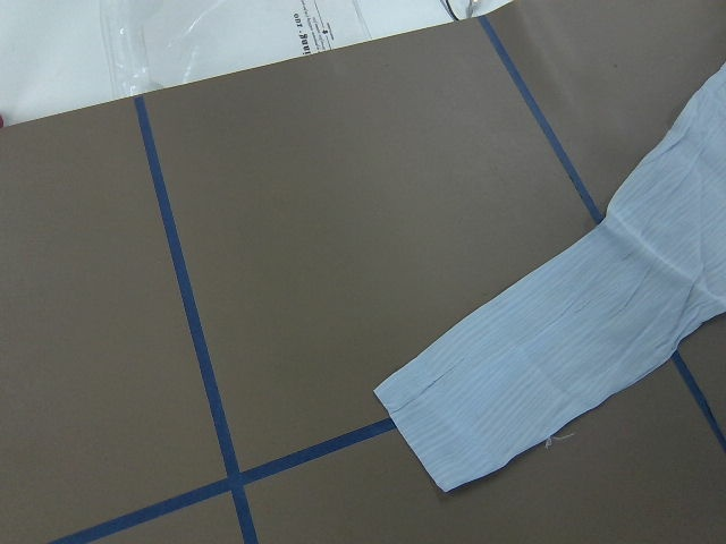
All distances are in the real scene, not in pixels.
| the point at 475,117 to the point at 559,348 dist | 25.9 centimetres |
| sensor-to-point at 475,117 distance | 56.7 centimetres |
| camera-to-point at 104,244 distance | 48.9 centimetres |
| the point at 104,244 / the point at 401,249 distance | 27.6 centimetres |
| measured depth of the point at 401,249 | 50.4 centimetres |
